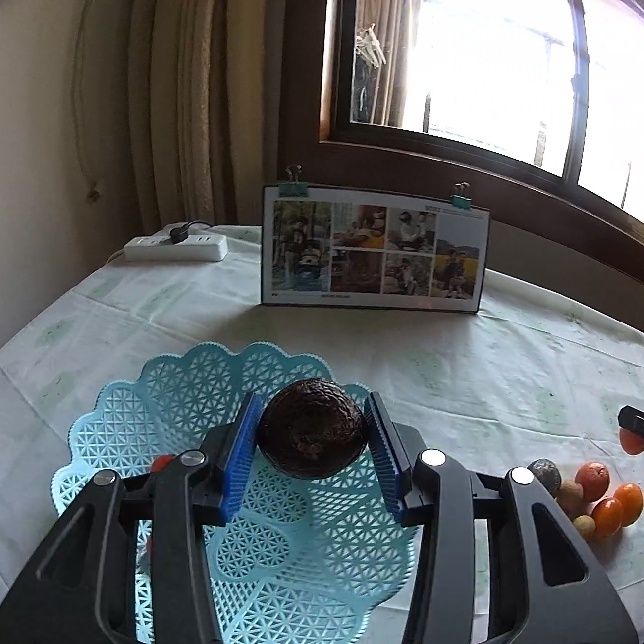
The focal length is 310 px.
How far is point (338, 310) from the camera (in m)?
0.368
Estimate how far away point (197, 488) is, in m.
0.069
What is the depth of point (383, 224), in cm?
34.0
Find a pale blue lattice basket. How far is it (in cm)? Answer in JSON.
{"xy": [309, 555], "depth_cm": 14.9}
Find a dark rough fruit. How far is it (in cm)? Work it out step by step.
Location: (312, 428)
Edge pixels: (268, 459), (354, 400)
Size in pixels = √((354 - 268)² + (459 - 400)²) = 104 px
Actual size ≈ 3.9 cm
Distance = focal length × actual size / size in pixels = 310 × 3.9 / 104 = 11.6 cm
